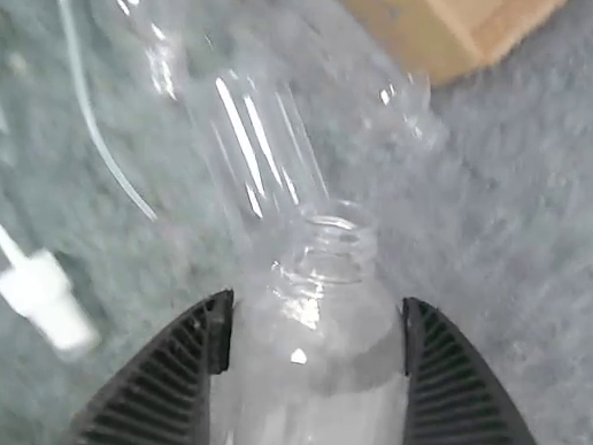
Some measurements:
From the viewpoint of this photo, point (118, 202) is 22.5 centimetres away.
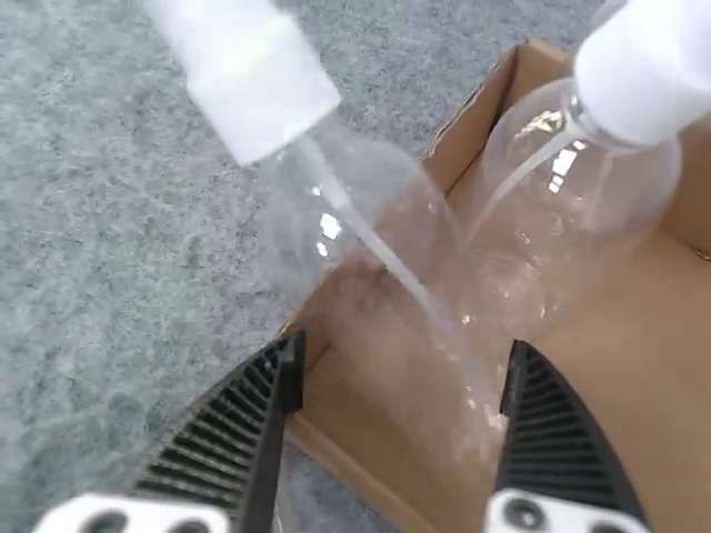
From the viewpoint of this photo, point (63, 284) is 18.7 centimetres away.
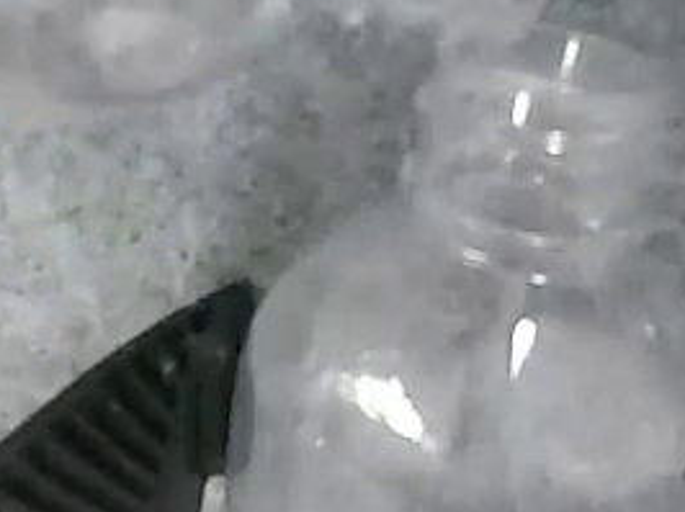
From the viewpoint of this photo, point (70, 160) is 11.3 centimetres away.
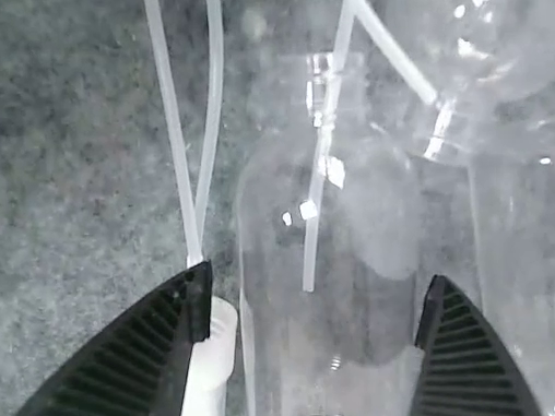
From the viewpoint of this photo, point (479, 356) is 9.8 centimetres away.
